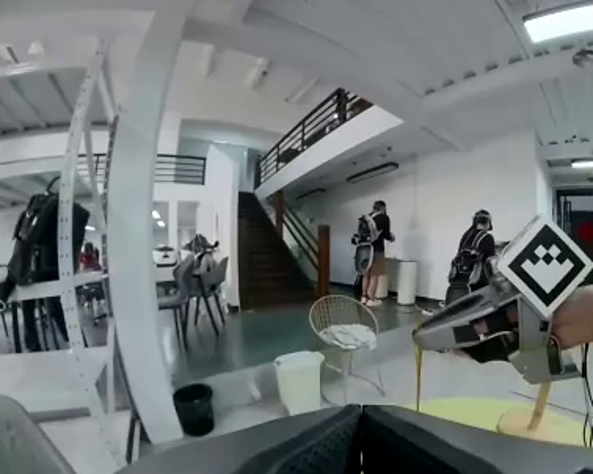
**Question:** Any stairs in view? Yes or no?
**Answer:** yes

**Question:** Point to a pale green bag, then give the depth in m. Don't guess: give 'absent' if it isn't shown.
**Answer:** absent

